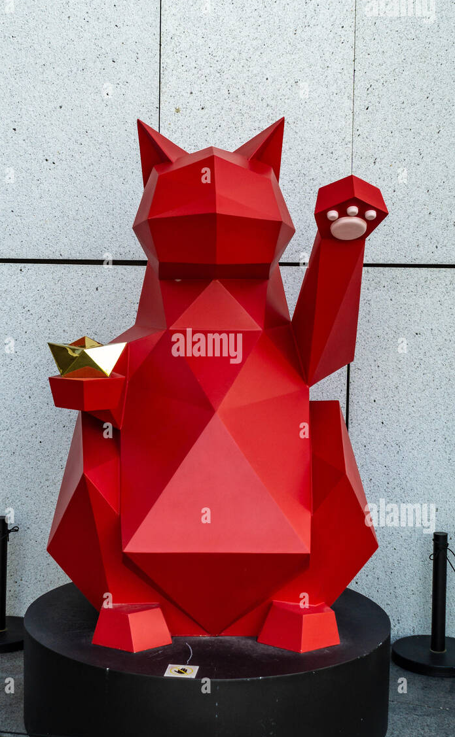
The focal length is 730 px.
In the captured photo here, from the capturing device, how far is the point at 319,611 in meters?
2.40

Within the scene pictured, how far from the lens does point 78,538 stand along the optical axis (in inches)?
96.9

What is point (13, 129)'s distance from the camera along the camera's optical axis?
3.67 meters

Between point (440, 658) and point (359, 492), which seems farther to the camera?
point (440, 658)

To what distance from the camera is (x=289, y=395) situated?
8.31ft

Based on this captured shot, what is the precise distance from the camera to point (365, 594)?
11.7 feet

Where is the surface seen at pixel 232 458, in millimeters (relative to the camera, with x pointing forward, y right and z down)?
(2414, 15, 297)

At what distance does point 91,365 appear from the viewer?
8.02 feet

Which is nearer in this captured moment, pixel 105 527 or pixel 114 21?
pixel 105 527

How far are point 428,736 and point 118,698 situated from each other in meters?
1.18

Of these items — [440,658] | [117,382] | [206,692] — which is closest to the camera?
[206,692]

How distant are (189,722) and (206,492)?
0.69 metres

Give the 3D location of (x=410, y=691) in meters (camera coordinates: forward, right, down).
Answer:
(3.00, 0.75, 1.33)

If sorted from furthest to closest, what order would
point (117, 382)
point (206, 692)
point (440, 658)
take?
point (440, 658) → point (117, 382) → point (206, 692)

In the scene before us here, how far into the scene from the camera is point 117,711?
2.15 m

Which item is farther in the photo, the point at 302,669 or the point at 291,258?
the point at 291,258

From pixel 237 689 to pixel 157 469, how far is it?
0.73m

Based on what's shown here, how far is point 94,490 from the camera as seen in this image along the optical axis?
2.41 m

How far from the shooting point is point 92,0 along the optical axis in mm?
3614

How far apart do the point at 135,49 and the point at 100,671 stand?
9.42ft

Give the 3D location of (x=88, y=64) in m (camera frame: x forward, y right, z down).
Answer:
(3.63, -0.69, -1.52)

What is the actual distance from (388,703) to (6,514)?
81.3 inches

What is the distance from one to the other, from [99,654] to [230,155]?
1.72 metres
